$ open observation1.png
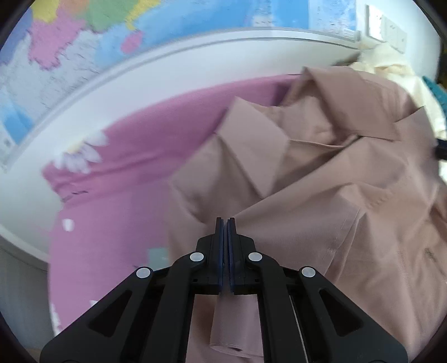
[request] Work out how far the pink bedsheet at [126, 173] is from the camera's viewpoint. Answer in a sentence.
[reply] The distance between the camera and the pink bedsheet at [126, 173] comes out to 11.1 inches.
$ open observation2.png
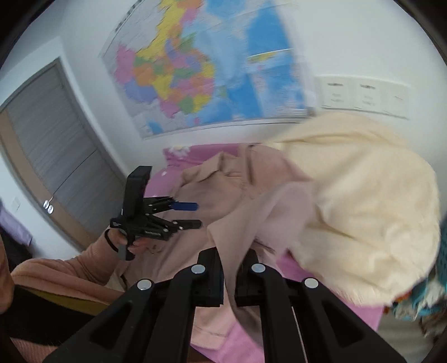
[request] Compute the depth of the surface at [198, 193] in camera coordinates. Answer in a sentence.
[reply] The distance between the lens and the surface at [198, 193] is 22.2 inches.
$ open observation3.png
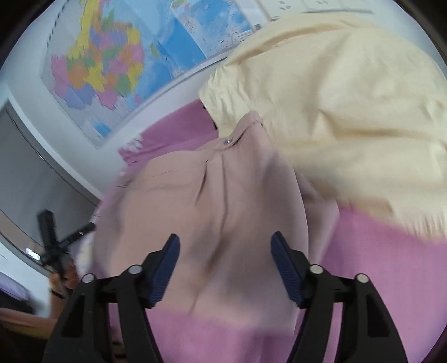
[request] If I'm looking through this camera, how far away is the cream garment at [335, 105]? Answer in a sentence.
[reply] The depth at the cream garment at [335, 105] is 5.4 inches.
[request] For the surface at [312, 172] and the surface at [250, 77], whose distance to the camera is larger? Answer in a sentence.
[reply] Given the surface at [312, 172] and the surface at [250, 77], the farther one from the lens is the surface at [250, 77].
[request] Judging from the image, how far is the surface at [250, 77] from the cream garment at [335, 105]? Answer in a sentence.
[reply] In the real scene, the surface at [250, 77] and the cream garment at [335, 105] are separated by 4.9 inches, point to point.
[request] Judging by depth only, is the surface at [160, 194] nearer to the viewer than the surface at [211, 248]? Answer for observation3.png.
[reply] no
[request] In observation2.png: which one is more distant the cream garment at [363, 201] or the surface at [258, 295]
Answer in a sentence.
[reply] As for the cream garment at [363, 201] and the surface at [258, 295], the farther away is the cream garment at [363, 201].
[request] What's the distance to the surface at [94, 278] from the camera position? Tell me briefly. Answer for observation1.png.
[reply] The depth of the surface at [94, 278] is 6.3 inches.
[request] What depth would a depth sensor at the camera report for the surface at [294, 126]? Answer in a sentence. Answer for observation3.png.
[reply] From the lens, the surface at [294, 126] is about 7.0 inches away.
